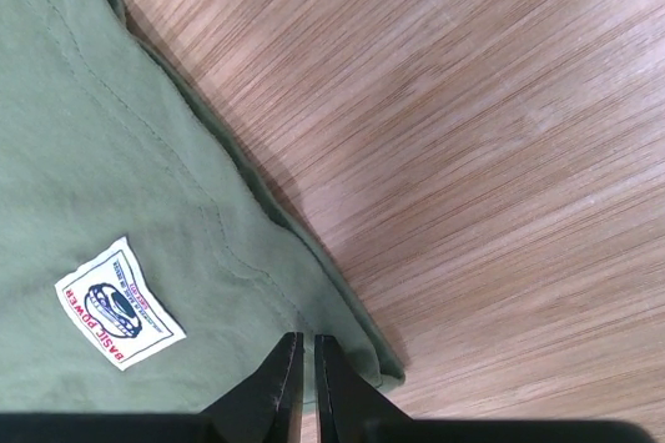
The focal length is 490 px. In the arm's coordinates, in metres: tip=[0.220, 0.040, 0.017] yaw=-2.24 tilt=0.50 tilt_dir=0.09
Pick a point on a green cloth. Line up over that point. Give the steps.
Green cloth: at (59, 144)
Going straight down, the gripper lands at: (314, 330)
Gap right in the picture ≈ -0.085 m
Gap up in the picture ≈ 0.051 m
Picture right, in the arm's axes = (cos(yaw), sin(yaw)) = (cos(-2.24), sin(-2.24)) = (-0.620, -0.784)
Picture up, in the arm's axes = (-sin(yaw), cos(yaw)) = (0.784, -0.620)
Move = gap right × picture right + gap up × picture up = -0.085 × (-0.620, -0.784) + 0.051 × (0.784, -0.620) = (0.093, 0.035) m
New position = tip + move = (0.220, 0.040) + (0.093, 0.035) = (0.313, 0.075) m
Distance to move = √(0.093² + 0.035²) = 0.099 m
Lined up already (within 0.02 m)? 0.099 ≥ 0.02, so no
